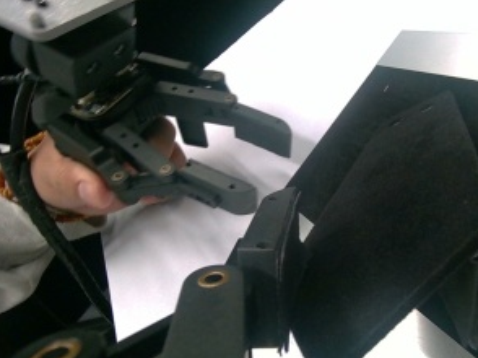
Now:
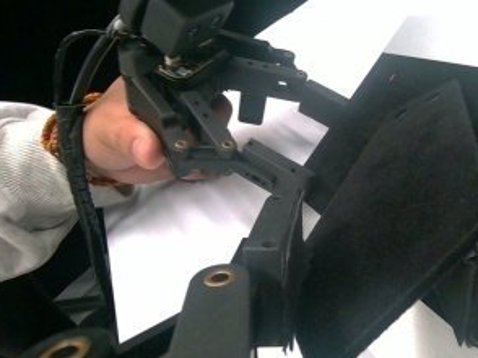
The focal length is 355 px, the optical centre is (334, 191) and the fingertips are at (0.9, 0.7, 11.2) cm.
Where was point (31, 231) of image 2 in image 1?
[8, 269]
